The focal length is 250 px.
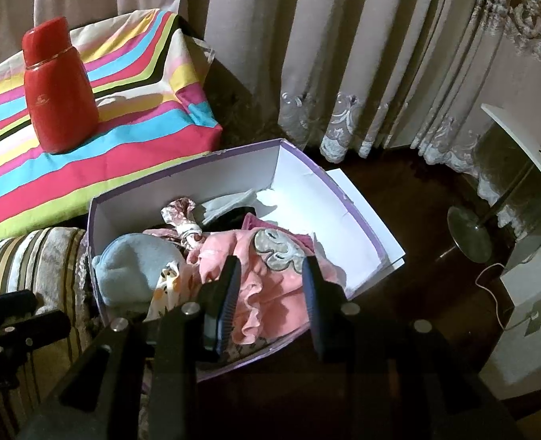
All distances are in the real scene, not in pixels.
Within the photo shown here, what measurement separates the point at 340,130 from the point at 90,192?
1025 millimetres

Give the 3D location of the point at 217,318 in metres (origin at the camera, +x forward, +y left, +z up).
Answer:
(0.082, 0.019, -0.035)

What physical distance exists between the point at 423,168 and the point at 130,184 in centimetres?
178.6

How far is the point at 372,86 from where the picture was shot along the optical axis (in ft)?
2.849

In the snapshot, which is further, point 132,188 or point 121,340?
point 132,188

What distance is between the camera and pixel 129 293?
0.219 meters

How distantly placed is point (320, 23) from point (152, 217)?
74.7 cm

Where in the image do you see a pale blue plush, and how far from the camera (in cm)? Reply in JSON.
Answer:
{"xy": [134, 269], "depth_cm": 22.9}

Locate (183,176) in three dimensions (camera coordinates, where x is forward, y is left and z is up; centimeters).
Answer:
(32.7, 12.1, 5.9)

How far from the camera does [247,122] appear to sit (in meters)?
0.897

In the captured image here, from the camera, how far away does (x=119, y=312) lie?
212mm

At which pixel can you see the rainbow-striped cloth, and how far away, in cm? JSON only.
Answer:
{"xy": [130, 141], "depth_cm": 34.2}

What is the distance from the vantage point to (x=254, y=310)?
0.247m

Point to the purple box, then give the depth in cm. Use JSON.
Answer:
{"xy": [348, 209], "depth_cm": 32.6}

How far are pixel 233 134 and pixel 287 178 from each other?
2.010 feet

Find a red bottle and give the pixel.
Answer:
[58,90]

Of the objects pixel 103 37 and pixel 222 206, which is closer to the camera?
pixel 222 206

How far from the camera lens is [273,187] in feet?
1.438

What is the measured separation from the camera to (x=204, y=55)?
1.410 ft

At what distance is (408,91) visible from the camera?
3.203 feet

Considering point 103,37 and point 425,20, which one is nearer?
point 103,37

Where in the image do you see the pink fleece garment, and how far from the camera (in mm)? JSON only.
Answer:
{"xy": [269, 269], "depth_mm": 263}
